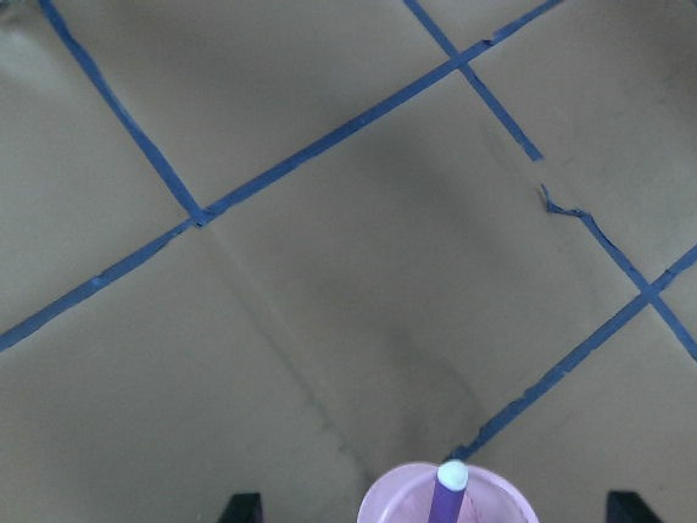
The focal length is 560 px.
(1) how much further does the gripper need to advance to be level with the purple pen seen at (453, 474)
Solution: Approximately 106 millimetres.
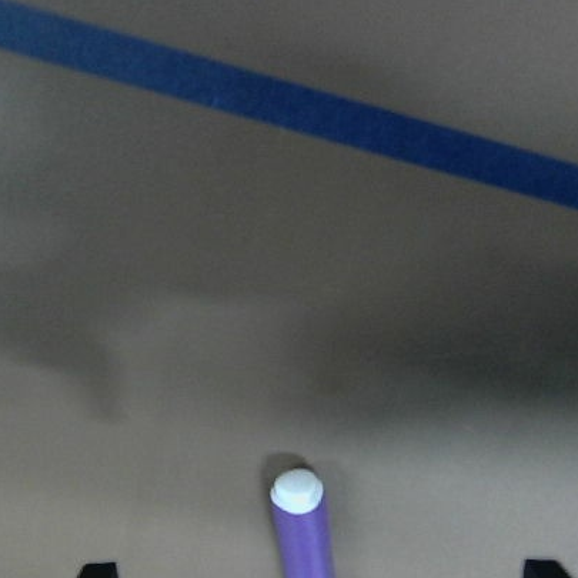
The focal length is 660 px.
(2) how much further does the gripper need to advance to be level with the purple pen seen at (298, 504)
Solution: Approximately 28 millimetres.
